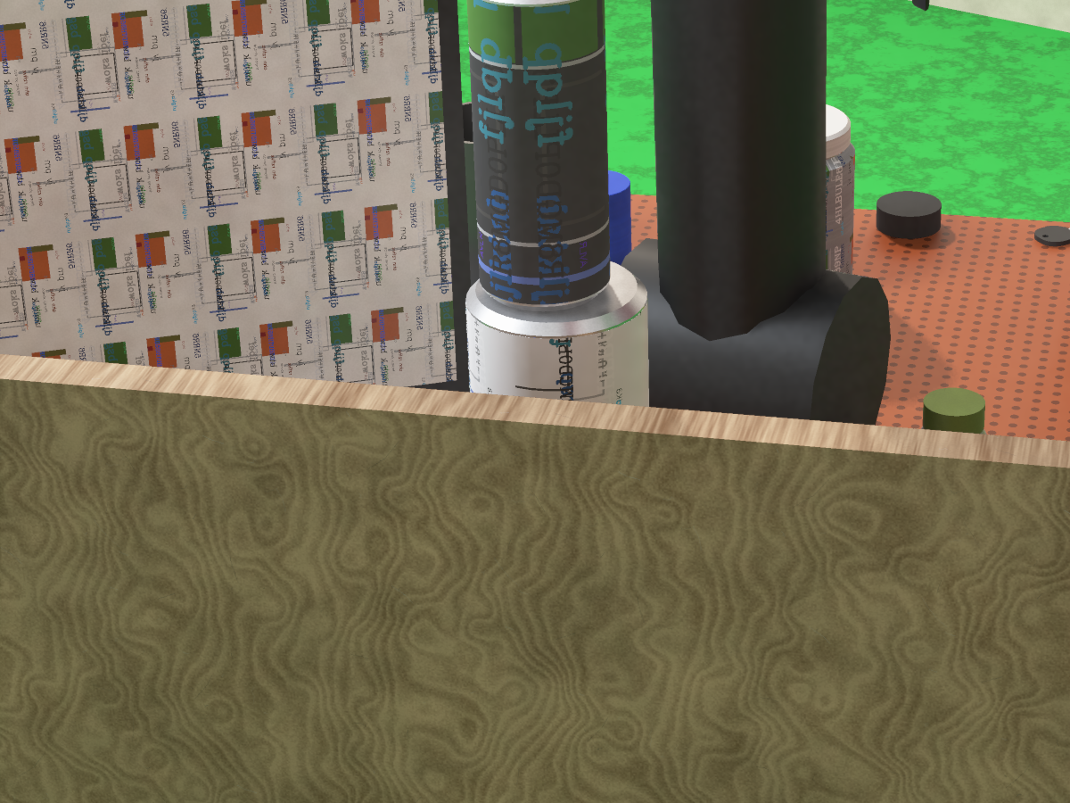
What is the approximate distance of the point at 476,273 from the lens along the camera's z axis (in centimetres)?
171.4

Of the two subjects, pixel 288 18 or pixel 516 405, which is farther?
pixel 288 18

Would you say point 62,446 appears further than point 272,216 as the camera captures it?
No

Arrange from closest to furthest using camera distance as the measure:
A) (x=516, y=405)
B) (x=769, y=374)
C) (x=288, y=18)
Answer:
(x=516, y=405) < (x=288, y=18) < (x=769, y=374)

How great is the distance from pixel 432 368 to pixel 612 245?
1.185 ft

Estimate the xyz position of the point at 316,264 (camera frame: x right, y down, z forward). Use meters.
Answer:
(-0.100, -0.063, 1.265)

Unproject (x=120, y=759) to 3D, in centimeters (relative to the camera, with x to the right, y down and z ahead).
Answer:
(-17.0, 14.7, 113.5)

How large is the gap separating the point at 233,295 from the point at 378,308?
2.69 inches

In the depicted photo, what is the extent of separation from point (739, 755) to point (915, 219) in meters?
0.765

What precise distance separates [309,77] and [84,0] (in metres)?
0.105

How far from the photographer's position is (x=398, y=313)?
128.6cm

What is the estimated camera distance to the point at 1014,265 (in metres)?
1.731

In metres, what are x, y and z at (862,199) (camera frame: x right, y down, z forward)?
(0.450, -0.277, 3.795)

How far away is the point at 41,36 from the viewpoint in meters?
1.189

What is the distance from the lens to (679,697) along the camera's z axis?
1056 millimetres

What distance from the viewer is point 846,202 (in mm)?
1674

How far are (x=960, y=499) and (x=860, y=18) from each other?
3.533 meters

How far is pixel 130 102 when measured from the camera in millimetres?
1211

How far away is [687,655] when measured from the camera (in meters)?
1.046

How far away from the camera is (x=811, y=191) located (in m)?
1.290

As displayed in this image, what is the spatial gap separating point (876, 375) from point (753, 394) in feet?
0.303

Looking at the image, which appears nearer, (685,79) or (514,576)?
(514,576)

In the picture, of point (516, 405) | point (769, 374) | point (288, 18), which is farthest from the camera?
point (769, 374)
